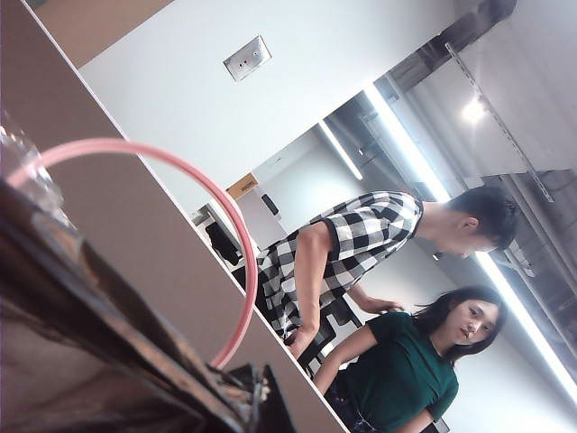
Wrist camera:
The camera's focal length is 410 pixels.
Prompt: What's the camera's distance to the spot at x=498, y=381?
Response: 4.68 metres

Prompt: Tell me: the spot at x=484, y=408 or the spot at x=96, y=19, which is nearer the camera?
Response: the spot at x=96, y=19

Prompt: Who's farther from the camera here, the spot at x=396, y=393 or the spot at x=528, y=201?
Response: the spot at x=528, y=201

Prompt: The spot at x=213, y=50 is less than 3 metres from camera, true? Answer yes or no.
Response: yes

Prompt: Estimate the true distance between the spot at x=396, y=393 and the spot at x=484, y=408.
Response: 3.84 metres

